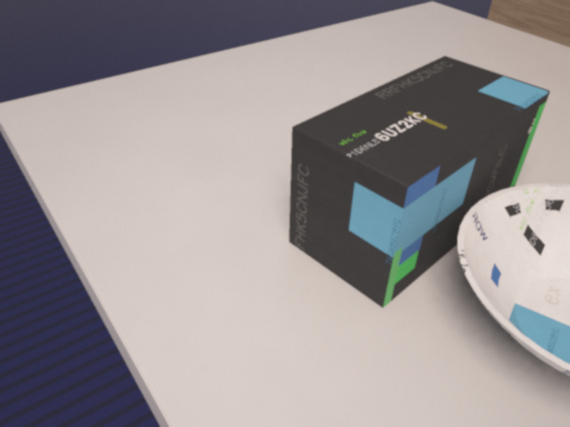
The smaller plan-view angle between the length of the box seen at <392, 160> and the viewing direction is 45°.
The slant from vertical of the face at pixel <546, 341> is 90°.
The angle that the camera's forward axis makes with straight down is 51°.
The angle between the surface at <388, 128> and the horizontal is 0°.
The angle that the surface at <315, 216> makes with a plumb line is 0°.
